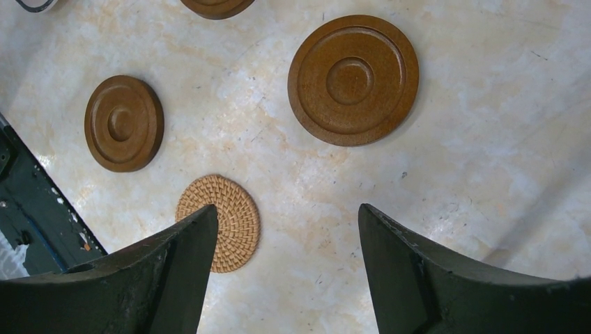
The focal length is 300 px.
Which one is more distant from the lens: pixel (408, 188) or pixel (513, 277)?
In terms of distance to the camera, between pixel (408, 188) and pixel (513, 277) the larger belongs to pixel (408, 188).
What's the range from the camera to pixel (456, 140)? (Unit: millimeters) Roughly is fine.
Along the camera's viewing axis, pixel (456, 140) is 237 millimeters out.
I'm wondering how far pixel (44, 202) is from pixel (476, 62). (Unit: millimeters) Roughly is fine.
The segment joining pixel (476, 62) and pixel (44, 202) has a length of 516 millimeters.
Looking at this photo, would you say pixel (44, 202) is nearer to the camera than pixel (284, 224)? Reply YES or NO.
NO
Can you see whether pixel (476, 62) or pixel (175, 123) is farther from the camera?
Looking at pixel (476, 62) and pixel (175, 123), the one further back is pixel (175, 123).
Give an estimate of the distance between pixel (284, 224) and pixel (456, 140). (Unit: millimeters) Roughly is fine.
Measured point to point, pixel (284, 224) and pixel (456, 140) are 165 millimeters apart.
